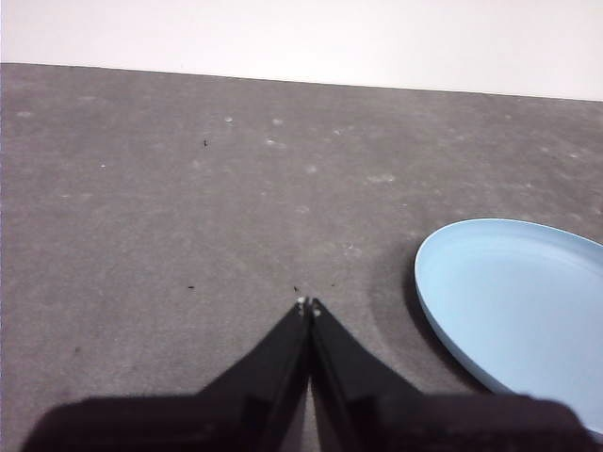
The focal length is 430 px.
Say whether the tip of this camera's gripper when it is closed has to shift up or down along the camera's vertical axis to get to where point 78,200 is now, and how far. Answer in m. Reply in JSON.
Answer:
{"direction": "up", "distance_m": 0.050}

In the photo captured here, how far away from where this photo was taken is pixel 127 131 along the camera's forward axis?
498 millimetres

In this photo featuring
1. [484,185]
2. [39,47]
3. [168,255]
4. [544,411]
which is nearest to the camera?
[544,411]

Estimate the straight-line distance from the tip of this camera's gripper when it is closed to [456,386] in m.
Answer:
0.17

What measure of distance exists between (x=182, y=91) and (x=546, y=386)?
1.912 ft

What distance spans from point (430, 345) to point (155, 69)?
63.2cm

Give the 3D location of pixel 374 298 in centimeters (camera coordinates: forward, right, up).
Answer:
(31.0, 4.8, -5.2)

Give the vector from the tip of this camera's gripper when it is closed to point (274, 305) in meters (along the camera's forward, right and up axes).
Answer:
(0.160, -0.023, -0.027)

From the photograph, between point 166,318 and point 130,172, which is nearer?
point 166,318

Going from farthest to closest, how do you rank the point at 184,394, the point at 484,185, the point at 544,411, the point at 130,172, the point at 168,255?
1. the point at 484,185
2. the point at 130,172
3. the point at 168,255
4. the point at 184,394
5. the point at 544,411

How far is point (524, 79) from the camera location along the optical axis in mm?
829

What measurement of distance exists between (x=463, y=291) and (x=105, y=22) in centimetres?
64.7

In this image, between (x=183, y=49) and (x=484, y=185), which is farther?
(x=183, y=49)

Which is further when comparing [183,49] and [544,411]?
[183,49]

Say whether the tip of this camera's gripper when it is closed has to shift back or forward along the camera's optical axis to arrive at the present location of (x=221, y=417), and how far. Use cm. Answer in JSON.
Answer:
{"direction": "back", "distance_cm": 7.9}

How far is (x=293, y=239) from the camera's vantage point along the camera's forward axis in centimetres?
35.9

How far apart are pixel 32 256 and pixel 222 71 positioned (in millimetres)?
509

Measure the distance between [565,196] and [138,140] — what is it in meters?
0.49

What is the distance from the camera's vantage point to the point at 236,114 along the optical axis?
583mm

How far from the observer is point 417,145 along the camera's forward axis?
0.57 metres

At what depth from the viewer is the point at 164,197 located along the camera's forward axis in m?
0.39

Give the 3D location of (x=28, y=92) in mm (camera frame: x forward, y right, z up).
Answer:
(561, -366, 176)

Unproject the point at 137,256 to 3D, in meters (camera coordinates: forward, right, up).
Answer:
(0.317, -0.127, -0.022)

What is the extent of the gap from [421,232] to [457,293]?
0.290ft

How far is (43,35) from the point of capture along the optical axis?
64.7 cm

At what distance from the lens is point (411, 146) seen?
56.3 centimetres

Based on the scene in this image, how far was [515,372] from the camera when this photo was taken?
0.26 metres
